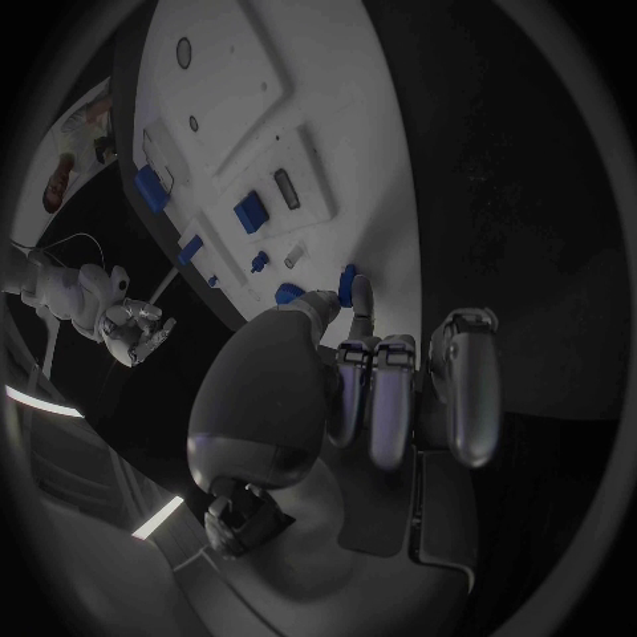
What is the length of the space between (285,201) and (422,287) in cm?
11.6

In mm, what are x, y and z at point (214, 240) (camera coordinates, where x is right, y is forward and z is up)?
(-145, 212, 85)

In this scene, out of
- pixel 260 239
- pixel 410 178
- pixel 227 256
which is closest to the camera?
pixel 410 178

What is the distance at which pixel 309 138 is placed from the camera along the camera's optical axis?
0.09 metres

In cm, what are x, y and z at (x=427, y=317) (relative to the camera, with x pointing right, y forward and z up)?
(9.6, 14.5, 0.1)

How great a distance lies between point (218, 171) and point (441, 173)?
16.9 cm

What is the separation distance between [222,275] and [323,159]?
0.779 feet

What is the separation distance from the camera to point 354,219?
11.3 cm

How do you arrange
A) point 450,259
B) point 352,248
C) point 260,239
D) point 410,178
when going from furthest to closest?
point 260,239, point 352,248, point 450,259, point 410,178

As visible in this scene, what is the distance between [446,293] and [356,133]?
0.11 metres

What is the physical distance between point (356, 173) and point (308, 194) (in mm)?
32

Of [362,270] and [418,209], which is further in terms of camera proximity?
[362,270]

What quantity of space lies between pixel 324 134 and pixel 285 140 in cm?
2.3

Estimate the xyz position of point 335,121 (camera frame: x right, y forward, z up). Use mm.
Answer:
(8, 74, 85)

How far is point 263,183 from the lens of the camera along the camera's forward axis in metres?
0.12

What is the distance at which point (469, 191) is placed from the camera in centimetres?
6.8

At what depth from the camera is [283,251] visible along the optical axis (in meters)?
0.17

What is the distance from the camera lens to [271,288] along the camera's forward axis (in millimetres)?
245

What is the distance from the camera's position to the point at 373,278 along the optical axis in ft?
0.46

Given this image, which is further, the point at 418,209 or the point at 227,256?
the point at 227,256

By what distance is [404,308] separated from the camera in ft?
0.48

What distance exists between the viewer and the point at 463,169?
0.06 meters
